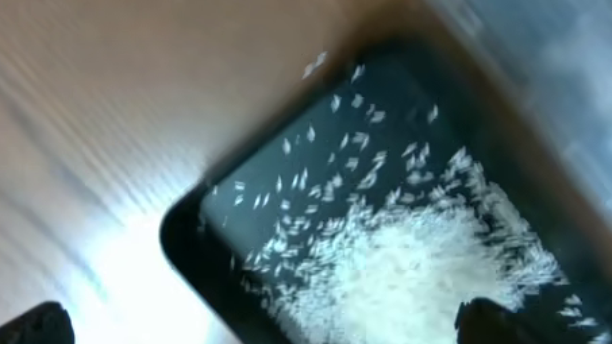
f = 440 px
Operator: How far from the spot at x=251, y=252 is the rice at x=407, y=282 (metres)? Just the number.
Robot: 0.104
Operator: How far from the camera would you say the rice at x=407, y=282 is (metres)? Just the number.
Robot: 0.298
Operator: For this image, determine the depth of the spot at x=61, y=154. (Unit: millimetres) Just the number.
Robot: 279
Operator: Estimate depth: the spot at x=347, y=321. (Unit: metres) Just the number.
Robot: 0.301
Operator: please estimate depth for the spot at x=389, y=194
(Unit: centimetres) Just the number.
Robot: 28.8
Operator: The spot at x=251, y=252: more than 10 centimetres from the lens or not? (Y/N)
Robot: Y
